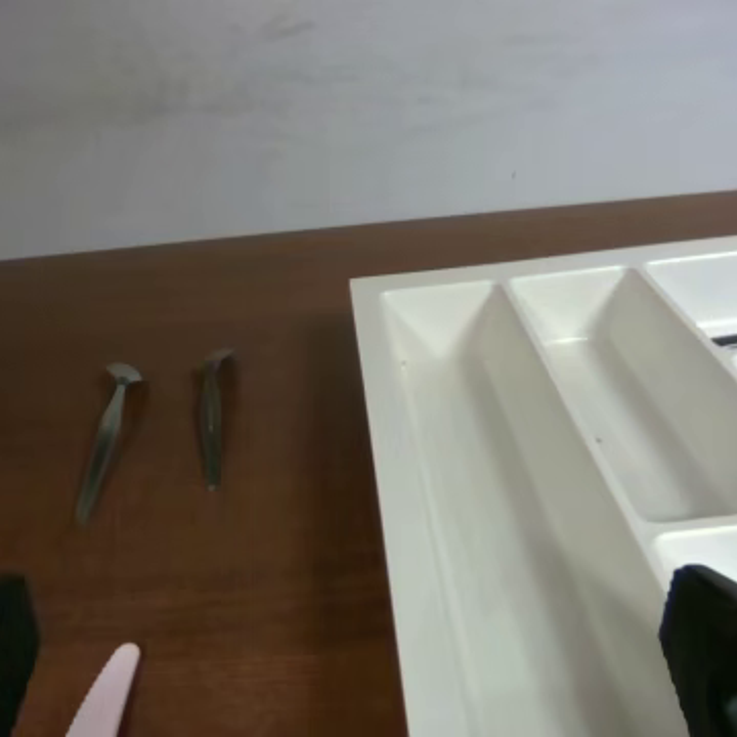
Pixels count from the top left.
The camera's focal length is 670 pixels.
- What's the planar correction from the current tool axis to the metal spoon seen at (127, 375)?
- Move the gripper 0.147 metres left and 0.121 metres down.
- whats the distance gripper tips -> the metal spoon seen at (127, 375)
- My estimate: 0.369 metres.
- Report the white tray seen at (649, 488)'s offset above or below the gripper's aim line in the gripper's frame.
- The up/down move of the end effector in its own frame that lines it up with the white tray seen at (649, 488) is 0.124 metres down.
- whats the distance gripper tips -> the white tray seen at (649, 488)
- My estimate: 0.276 metres.
